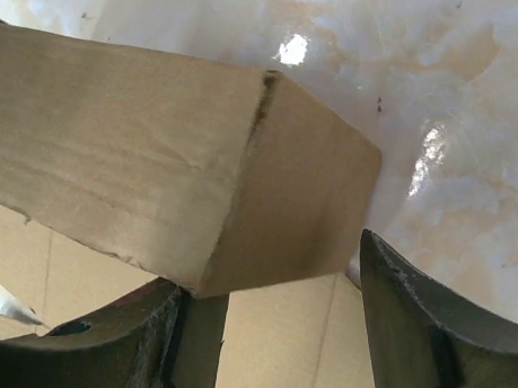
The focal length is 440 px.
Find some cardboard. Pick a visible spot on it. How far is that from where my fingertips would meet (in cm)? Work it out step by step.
Where the fingertips would meet: pixel (295, 244), depth: about 14.9 cm
Cardboard: pixel (205, 174), depth: about 9.4 cm
Forward = object depth - fingertip depth = 9.4 - 14.9 = -5.5 cm
Right of the fingertips: about -1.8 cm
Down from the fingertips: about -2.2 cm
Straight-line distance = sqrt(forward^2 + right^2 + down^2) = sqrt((-5.5)^2 + (-1.8)^2 + (-2.2)^2) = 6.2 cm
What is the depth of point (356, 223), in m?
0.168
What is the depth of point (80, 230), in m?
0.107
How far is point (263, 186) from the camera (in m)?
0.100
